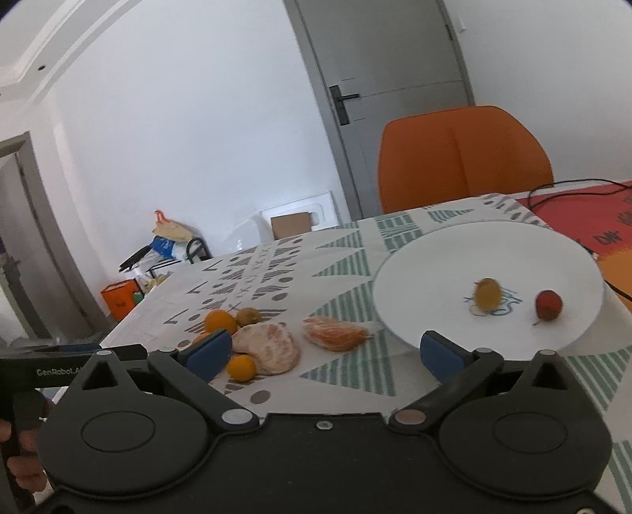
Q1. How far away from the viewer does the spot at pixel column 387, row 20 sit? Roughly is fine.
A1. about 48 in

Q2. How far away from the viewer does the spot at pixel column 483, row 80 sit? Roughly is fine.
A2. about 45 in

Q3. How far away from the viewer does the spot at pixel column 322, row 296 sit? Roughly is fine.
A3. about 13 in

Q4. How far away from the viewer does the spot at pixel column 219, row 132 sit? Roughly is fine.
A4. about 63 in

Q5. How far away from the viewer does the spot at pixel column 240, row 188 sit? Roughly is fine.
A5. about 69 in

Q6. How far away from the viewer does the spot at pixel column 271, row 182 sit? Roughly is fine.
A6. about 67 in

